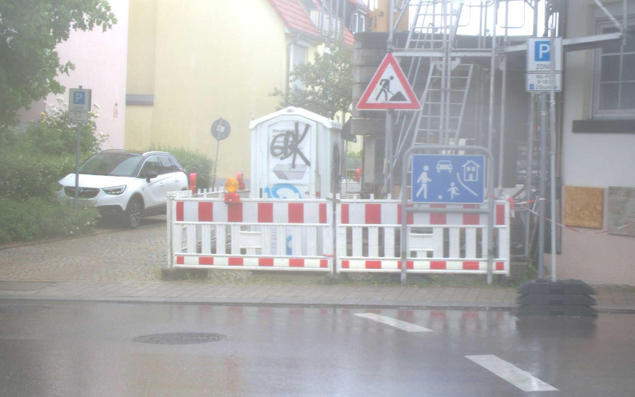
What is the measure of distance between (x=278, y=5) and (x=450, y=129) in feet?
72.6

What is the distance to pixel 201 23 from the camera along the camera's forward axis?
136ft

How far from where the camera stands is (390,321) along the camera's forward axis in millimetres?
12173

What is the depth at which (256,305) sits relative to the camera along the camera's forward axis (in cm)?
1354

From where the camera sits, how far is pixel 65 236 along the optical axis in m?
21.9

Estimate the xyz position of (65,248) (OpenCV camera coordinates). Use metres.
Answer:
(-4.20, 0.82, 20.15)

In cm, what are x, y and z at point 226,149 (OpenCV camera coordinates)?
(-259, -139, 3437)

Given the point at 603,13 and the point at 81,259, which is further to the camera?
the point at 81,259

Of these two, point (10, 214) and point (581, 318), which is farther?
point (10, 214)

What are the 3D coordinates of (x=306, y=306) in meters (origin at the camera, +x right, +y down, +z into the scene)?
(-0.13, 1.19, 13.40)

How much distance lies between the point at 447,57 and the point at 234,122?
19310mm

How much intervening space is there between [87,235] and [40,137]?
6118mm

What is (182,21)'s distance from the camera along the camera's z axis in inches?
1637

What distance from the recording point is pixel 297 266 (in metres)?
15.2

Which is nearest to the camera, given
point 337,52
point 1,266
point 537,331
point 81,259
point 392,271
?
point 537,331

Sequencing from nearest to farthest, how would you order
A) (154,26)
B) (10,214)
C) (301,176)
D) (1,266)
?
1. (301,176)
2. (1,266)
3. (10,214)
4. (154,26)

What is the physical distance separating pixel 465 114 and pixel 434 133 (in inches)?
25.2

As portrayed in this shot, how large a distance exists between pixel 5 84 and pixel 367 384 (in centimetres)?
1215

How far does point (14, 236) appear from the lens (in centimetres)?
2024

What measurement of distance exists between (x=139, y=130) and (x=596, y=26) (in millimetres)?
28351

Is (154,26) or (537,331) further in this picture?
(154,26)

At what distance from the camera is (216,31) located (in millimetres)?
41222

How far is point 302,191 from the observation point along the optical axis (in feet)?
51.3
